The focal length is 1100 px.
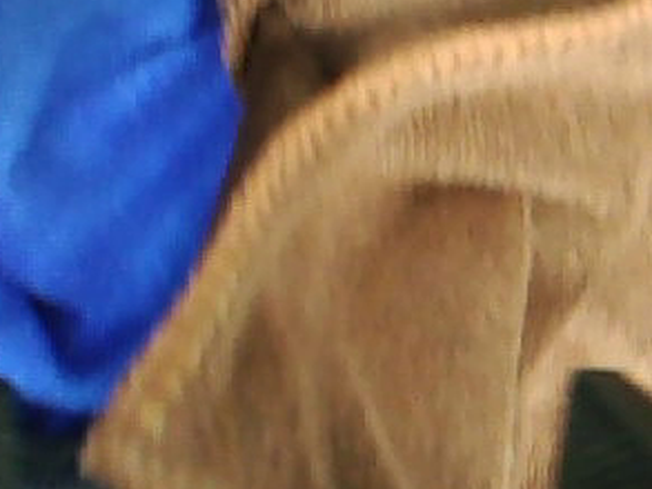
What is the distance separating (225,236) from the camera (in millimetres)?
112

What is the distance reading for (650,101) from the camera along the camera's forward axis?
0.514 feet

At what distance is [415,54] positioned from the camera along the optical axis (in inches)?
5.07

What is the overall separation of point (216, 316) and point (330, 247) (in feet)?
0.078

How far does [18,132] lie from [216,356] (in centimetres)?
5.3

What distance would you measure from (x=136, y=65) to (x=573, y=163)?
63 millimetres

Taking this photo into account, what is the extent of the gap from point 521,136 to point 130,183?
5.5 cm

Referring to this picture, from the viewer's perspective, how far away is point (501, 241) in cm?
15.4

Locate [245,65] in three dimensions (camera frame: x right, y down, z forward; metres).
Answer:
(-0.011, -0.025, 0.154)

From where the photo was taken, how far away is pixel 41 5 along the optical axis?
13.9cm

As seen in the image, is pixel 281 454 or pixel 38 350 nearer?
pixel 281 454

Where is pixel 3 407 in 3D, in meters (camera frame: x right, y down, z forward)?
(-0.033, 0.017, 0.112)

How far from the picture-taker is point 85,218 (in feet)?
0.502

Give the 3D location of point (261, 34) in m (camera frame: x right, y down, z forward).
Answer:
(-0.009, -0.029, 0.149)

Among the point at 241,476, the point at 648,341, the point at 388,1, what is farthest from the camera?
the point at 648,341

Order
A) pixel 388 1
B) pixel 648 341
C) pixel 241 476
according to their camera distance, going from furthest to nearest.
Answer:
1. pixel 648 341
2. pixel 388 1
3. pixel 241 476

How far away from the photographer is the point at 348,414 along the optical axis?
12.3 cm

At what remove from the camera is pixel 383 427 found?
12.9cm

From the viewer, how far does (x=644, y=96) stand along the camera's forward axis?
0.155 metres

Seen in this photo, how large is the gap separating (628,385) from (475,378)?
0.105 ft

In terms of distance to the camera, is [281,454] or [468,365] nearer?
[281,454]

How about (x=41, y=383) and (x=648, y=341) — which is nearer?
(x=41, y=383)

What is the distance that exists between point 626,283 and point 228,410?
0.116m
